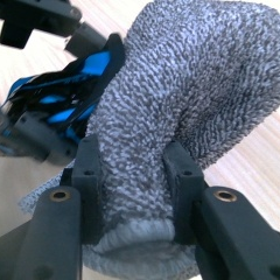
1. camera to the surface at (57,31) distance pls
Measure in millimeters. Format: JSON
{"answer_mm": 156}
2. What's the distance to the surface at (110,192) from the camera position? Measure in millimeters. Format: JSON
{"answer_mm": 81}
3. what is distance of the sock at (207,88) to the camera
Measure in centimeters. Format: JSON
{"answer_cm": 9.7}
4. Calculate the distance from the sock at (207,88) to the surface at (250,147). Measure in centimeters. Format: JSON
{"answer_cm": 16.2}
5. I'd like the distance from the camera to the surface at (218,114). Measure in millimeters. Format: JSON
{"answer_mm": 111}
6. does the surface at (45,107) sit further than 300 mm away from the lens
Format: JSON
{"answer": false}
